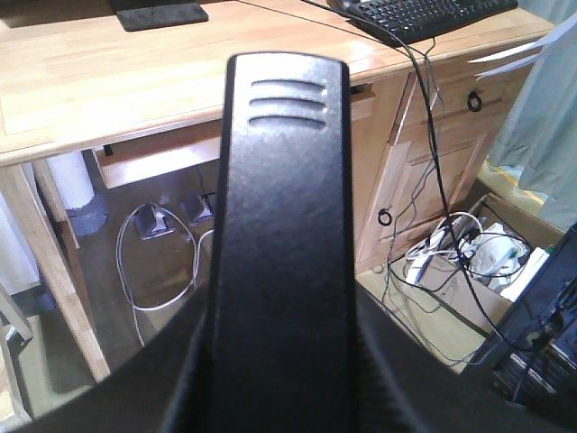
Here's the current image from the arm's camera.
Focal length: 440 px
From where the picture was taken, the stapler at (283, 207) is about 10 centimetres away.
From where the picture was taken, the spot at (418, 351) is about 9 centimetres away.
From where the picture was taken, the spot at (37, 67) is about 74 centimetres away.
